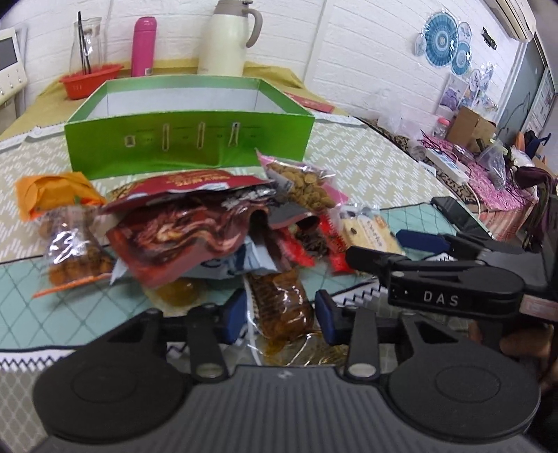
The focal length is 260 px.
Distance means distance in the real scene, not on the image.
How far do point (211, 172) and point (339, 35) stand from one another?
0.86 m

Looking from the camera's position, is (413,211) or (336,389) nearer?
(336,389)

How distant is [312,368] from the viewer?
6.0 centimetres

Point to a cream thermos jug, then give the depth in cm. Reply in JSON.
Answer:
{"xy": [226, 38], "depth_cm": 52.6}

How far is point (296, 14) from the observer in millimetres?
626

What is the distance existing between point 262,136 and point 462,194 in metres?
0.68

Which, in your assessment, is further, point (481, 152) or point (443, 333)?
point (481, 152)

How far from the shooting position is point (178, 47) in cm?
56.9

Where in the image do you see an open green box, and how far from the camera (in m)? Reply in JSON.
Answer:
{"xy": [188, 143], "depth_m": 0.248}

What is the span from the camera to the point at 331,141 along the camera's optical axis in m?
0.43

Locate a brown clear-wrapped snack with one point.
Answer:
[283,303]

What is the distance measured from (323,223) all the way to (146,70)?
65.0cm

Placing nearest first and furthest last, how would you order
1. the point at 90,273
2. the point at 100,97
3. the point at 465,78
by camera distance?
the point at 90,273 → the point at 100,97 → the point at 465,78

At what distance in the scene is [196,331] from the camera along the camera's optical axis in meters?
0.08

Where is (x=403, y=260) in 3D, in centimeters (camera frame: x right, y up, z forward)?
(7.5, -1.9, 15.6)

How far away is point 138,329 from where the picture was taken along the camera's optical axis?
79 mm

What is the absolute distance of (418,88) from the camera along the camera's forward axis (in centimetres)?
102.1

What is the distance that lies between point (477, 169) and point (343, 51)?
82.7cm

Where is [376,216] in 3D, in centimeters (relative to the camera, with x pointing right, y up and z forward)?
(9.2, 1.5, 25.8)

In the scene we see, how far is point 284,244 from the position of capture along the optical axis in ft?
0.55
